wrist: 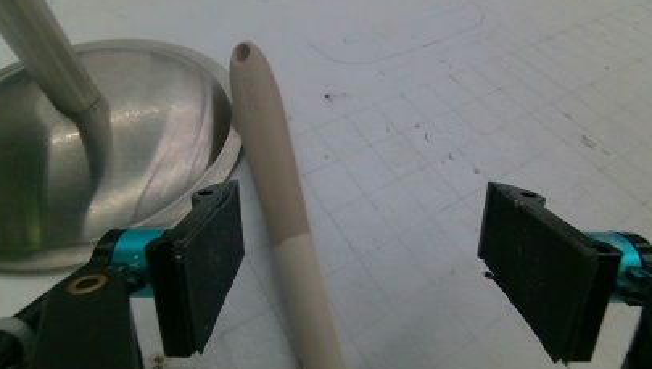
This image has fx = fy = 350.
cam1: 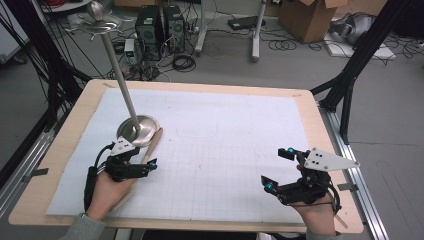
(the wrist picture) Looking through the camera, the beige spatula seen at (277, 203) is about 0.147 m away.
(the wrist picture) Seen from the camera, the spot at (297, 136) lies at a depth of 0.180 m.
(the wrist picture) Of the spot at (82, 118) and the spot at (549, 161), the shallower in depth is the spot at (82, 118).
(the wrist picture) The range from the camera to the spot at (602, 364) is 0.124 m.
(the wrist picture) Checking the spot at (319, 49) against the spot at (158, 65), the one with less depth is the spot at (158, 65).
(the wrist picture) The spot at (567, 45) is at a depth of 0.255 m.
